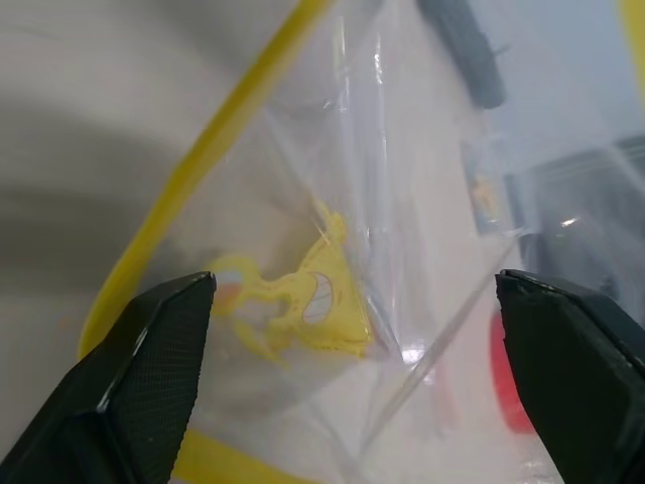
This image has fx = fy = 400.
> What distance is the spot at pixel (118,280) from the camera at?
Approx. 8.5 centimetres
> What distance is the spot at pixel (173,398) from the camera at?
Approx. 7.3 centimetres
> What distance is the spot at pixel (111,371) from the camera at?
Approx. 6.0 centimetres
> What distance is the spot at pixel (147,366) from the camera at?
Approx. 6.5 centimetres
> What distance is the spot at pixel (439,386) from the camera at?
Approx. 22.6 centimetres
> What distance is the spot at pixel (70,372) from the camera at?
Approx. 6.1 centimetres
